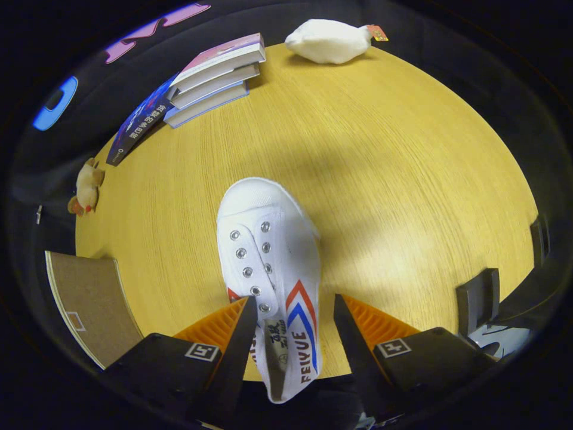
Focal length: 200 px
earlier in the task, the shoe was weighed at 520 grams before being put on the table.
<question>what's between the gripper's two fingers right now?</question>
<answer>a white canvas shoe is between the two fingers.</answer>
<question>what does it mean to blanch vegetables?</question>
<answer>boil briefly, then chill in ice water</answer>
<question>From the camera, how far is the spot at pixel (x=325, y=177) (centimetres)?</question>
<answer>19.9 cm</answer>
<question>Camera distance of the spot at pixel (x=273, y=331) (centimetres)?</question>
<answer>12.6 cm</answer>
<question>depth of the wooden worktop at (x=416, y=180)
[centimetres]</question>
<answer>17.0 cm</answer>
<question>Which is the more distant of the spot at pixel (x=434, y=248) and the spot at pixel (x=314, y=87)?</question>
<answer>the spot at pixel (x=314, y=87)</answer>
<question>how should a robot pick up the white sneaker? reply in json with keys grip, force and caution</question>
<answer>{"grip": "pinch it across the sides", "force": "gentle but firm", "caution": "don't crush the soft canvas or scuff the white fabric"}</answer>
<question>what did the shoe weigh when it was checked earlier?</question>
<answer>it weighed 520 grams.</answer>
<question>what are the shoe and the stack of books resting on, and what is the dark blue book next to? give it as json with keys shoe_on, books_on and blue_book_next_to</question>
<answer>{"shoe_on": "wooden table", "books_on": "wooden table", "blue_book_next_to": "stack of books"}</answer>
